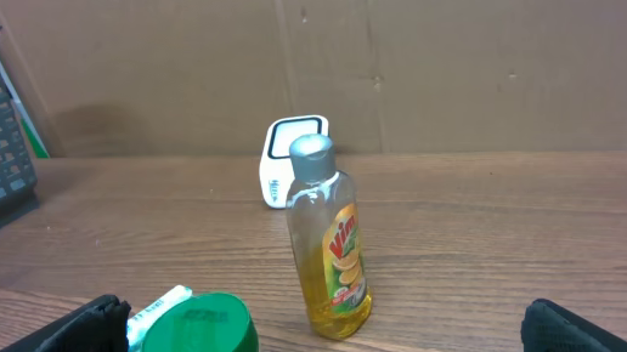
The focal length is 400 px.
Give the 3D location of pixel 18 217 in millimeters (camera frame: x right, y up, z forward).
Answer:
(-468, -67, 651)

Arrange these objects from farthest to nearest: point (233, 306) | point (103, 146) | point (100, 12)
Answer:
point (103, 146), point (100, 12), point (233, 306)

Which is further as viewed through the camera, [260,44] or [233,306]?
[260,44]

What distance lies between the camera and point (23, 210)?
0.658 m

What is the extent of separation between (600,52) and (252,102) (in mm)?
524

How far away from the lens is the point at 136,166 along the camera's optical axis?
0.788m

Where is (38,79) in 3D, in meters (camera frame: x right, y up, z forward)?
(-0.605, 0.213, 0.895)

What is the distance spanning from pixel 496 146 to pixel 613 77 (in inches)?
6.62

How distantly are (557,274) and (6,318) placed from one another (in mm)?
543

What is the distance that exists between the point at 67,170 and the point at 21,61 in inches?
10.91

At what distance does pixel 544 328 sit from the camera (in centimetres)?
8.3

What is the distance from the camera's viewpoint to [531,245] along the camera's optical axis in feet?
1.234

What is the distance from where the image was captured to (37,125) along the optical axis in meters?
0.969

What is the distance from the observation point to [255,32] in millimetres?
635

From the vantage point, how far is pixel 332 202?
0.908 ft

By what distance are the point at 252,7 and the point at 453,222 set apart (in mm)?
445

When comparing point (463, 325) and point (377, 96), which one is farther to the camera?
point (377, 96)

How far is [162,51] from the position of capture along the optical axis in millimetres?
726

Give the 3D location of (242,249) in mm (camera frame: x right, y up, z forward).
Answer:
(-81, -85, 462)

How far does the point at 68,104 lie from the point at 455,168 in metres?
0.830

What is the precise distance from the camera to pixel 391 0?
1.766 ft

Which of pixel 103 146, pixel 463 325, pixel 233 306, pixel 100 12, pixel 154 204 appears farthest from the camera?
pixel 103 146
